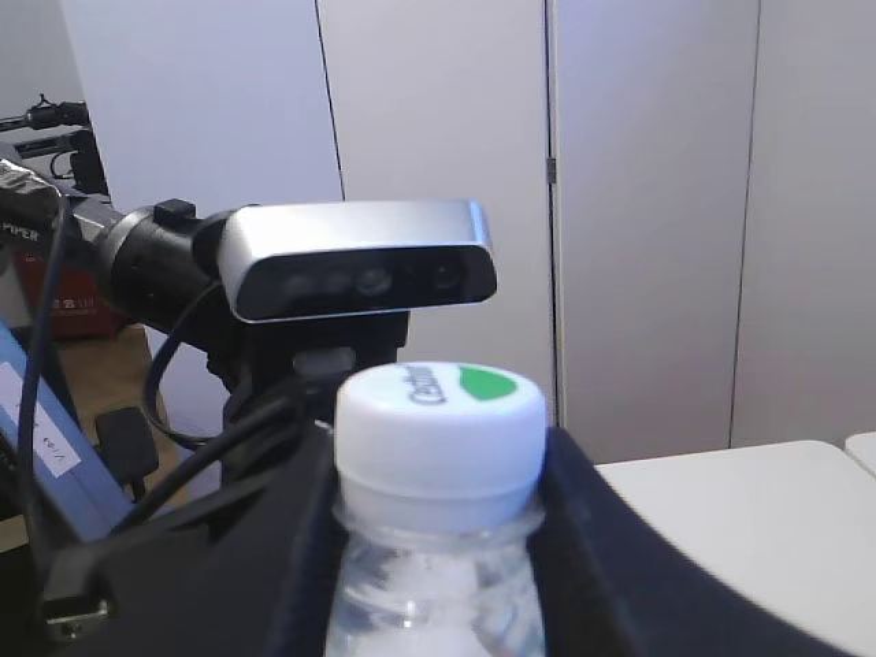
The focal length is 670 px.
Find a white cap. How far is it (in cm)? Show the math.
Position in the image: (440, 441)
Opposite edges: (336, 447), (544, 447)
Apparent span = 544 − 336 = 208 px
Physical span ≈ 2.9 cm
Distance = focal length × physical span ÷ apparent span = 670 × 2.9 ÷ 208 = 9.3 cm
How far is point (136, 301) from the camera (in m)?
0.316
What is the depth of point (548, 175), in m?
1.239
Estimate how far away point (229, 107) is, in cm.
117.1
